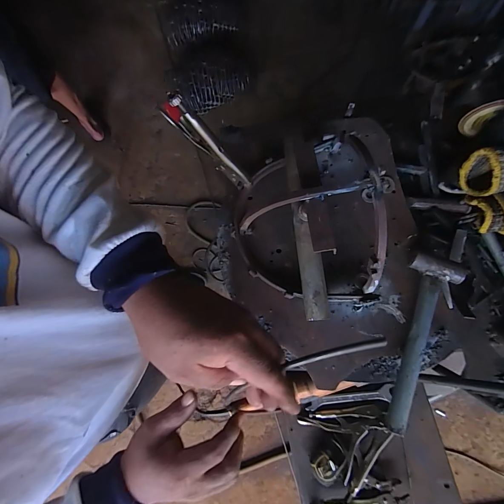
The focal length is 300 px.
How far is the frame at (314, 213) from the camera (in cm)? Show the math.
Edge pixels: (325, 136), (325, 309)
Real span across the view ≈ 23.9 cm
Span in the image = 309 - 136 = 173 px
Depth = focal length * real span / span in the image = 300 * 23.9 / 173 = 41.4 cm
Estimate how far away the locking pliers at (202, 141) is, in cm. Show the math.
Edge pixels: (168, 94), (247, 187)
Real span across the view ≈ 15.9 cm
Span in the image = sqrt((247 - 168)^2 + (187 - 94)^2) = 122 px
Depth = focal length * real span / span in the image = 300 * 15.9 / 122 = 39.1 cm
